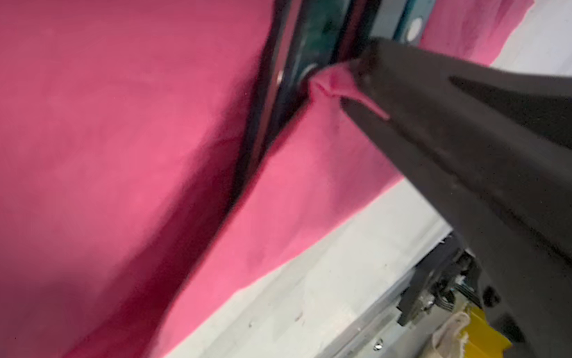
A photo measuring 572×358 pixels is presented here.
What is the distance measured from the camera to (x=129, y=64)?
6.7cm

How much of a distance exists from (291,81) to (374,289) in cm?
22.9

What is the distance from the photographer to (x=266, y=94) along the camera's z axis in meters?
0.10

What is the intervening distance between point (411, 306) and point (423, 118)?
33.0cm

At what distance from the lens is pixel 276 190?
109 millimetres

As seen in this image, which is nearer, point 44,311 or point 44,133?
point 44,133

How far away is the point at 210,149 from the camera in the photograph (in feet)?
0.32

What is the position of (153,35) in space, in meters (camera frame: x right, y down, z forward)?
(-0.020, -0.021, 0.068)

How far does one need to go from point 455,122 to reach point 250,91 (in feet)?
0.12

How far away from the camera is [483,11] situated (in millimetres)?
168

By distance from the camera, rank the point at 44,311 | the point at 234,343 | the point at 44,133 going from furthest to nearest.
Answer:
the point at 234,343
the point at 44,311
the point at 44,133

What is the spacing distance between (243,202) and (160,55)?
39 mm

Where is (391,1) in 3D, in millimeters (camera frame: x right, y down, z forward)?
(21, -36, 107)

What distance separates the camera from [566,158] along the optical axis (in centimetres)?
9.2

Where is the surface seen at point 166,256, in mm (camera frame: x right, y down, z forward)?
(-28, 16, 106)

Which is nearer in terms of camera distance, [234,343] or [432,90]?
[432,90]

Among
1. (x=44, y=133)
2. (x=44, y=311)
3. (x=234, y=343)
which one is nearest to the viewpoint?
(x=44, y=133)

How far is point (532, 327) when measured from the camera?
100mm

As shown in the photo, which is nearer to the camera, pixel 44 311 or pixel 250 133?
pixel 44 311

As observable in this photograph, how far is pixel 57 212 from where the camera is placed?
72mm

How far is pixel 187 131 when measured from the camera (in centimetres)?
8.8

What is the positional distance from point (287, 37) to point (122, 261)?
0.175ft

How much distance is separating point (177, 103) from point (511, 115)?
0.234 feet
